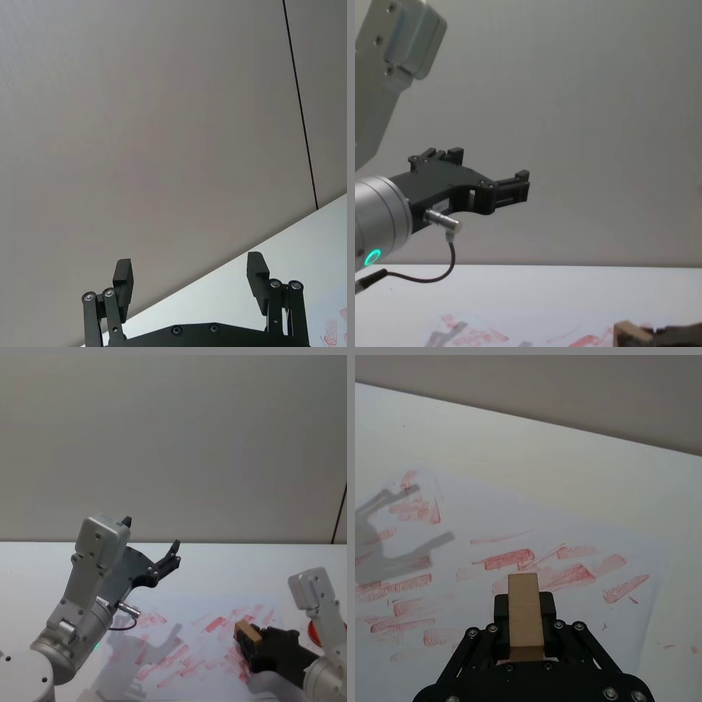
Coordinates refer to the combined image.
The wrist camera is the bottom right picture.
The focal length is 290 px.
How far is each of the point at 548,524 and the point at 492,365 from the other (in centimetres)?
24.1

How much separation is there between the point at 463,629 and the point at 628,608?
0.12m

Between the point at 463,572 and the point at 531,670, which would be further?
the point at 463,572

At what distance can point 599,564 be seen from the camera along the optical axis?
0.772 feet

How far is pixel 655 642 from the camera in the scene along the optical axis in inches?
7.62

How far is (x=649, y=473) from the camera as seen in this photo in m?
0.30

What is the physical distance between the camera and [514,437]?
0.36m

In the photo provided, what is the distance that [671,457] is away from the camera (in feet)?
1.04

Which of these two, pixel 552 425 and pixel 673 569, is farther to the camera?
pixel 552 425

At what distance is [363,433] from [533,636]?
1.246ft

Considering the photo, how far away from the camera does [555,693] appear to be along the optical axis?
0.324 feet

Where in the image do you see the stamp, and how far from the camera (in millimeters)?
[525,610], 154 millimeters

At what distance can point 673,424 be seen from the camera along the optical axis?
315mm

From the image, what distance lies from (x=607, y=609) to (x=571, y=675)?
0.11 meters

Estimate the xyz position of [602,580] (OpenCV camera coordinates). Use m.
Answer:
(0.057, 0.040, 0.226)

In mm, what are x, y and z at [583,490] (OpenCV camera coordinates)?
(55, -38, 292)

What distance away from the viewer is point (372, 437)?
1.235 ft

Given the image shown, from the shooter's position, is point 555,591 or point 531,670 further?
point 555,591
